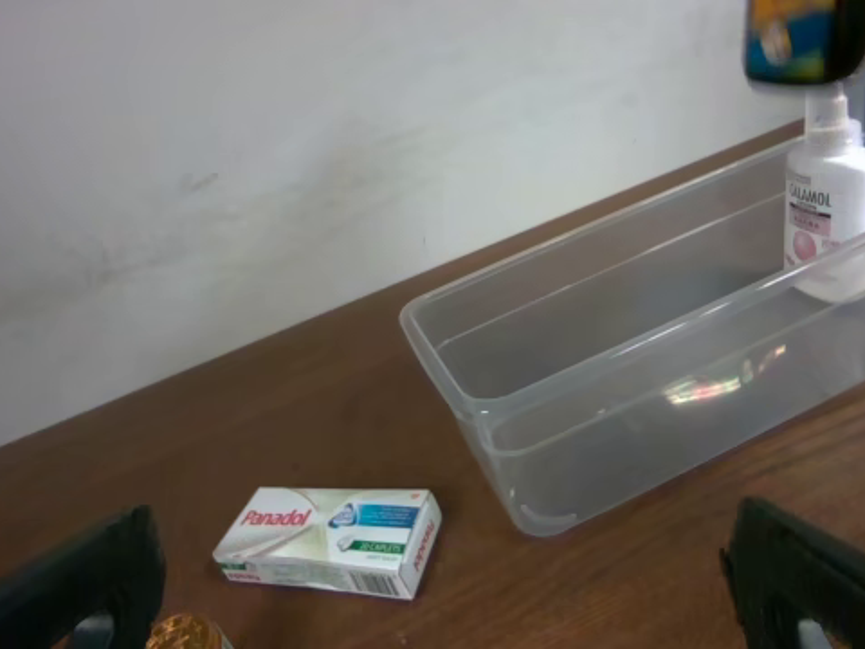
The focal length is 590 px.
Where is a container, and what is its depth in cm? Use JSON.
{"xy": [635, 345], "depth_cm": 25.4}
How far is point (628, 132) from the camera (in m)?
0.655
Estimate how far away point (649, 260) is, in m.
0.392
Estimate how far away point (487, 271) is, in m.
0.363
